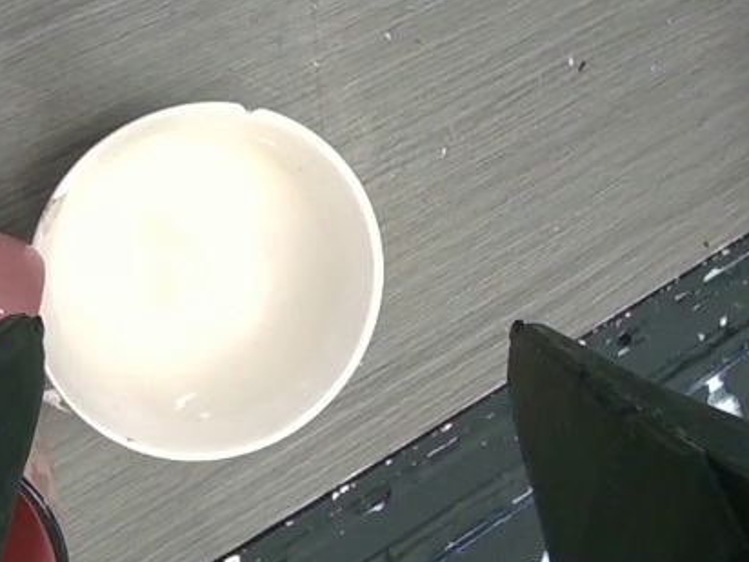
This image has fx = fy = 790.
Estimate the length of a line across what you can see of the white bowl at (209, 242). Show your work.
Actual span ≈ 11.4 cm
Edges: (195, 104), (228, 457)
Span in pixels = √((228 − 195)² + (457 − 104)²) = 355 px
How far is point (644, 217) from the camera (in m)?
0.389
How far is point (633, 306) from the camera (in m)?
0.396
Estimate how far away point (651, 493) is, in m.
0.091
